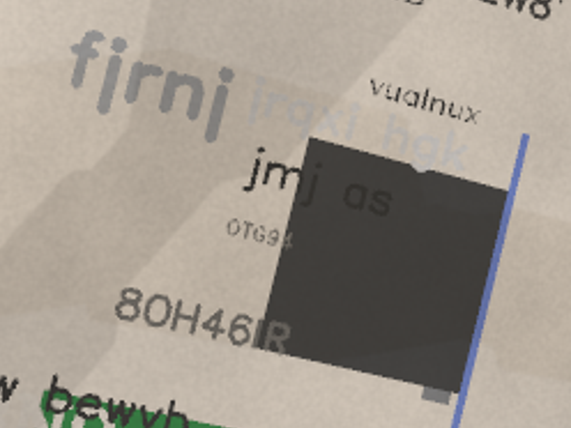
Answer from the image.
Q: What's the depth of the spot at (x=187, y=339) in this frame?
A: 0.123 metres.
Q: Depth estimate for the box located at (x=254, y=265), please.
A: 0.125 metres.
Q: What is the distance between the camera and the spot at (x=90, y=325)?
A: 0.122 metres.
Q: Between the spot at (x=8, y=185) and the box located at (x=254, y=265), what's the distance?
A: 0.033 metres.
